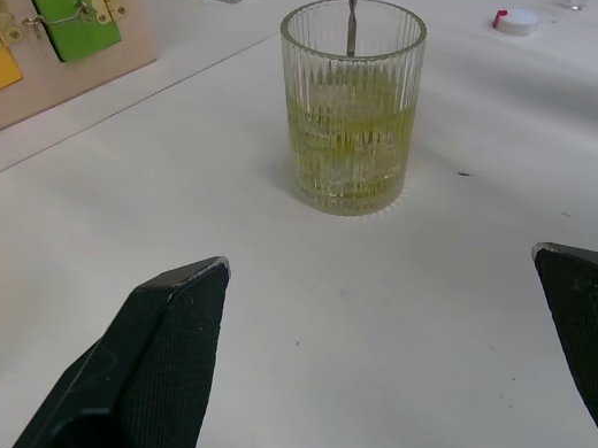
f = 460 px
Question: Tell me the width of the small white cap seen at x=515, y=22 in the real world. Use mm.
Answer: Approximately 39 millimetres.

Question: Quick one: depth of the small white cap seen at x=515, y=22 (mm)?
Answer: Depth: 401 millimetres.

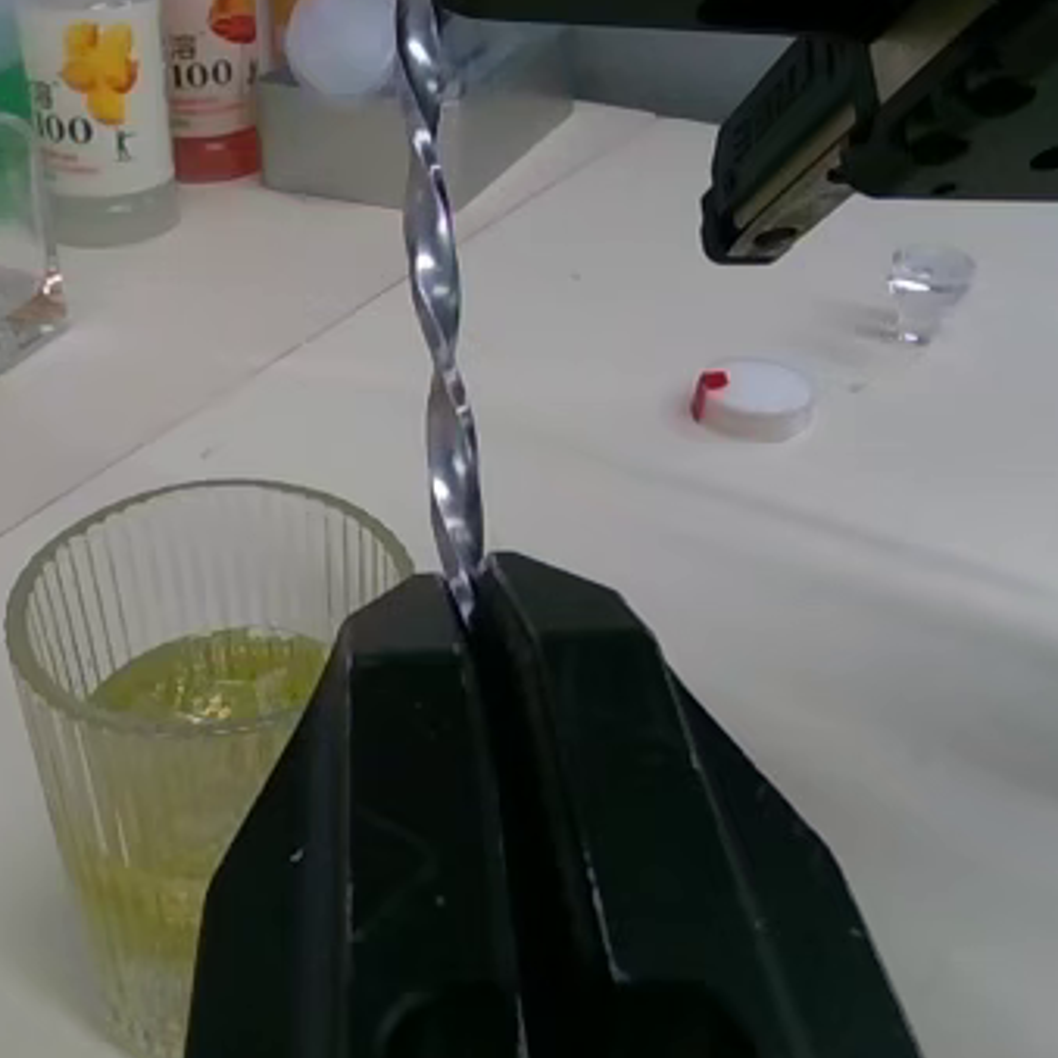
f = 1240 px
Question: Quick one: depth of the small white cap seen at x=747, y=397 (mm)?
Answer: Depth: 404 millimetres.

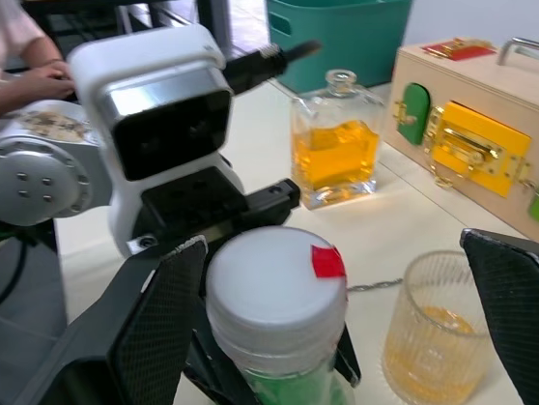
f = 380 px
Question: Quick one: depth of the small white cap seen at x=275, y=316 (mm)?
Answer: Depth: 93 millimetres.

